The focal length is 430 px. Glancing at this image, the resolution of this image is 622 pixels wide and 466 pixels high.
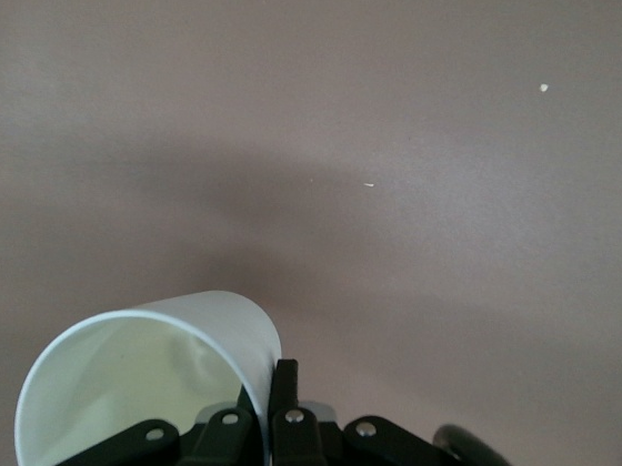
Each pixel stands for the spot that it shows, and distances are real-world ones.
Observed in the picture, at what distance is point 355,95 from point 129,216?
182mm

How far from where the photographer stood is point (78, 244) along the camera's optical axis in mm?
313

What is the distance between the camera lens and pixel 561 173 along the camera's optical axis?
280mm

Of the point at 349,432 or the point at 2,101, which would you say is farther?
the point at 2,101

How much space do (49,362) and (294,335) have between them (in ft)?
0.621

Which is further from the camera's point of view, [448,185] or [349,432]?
[448,185]

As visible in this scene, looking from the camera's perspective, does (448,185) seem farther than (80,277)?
No

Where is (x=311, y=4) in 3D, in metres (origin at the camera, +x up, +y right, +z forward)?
(0.153, 0.000, 0.283)

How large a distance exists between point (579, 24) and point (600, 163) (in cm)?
8.9

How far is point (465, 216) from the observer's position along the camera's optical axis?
0.943 ft

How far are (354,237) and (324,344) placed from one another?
78 mm

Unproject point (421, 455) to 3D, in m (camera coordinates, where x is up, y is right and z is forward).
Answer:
(-0.052, 0.026, 0.100)

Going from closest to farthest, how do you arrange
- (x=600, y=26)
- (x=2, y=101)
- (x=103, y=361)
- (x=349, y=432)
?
1. (x=349, y=432)
2. (x=103, y=361)
3. (x=600, y=26)
4. (x=2, y=101)

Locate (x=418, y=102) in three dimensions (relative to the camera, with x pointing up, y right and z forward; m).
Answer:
(0.086, 0.071, 0.284)

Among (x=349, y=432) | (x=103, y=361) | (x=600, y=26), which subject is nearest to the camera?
(x=349, y=432)

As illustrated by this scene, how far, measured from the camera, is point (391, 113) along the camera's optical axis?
0.286m

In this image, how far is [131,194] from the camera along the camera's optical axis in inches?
12.06

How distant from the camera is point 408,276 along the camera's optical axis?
294 mm

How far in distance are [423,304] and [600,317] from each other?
0.114 metres

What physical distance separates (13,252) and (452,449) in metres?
0.339

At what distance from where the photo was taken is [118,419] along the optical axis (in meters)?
0.160

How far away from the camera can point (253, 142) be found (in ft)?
0.969

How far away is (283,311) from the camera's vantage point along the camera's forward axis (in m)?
0.304
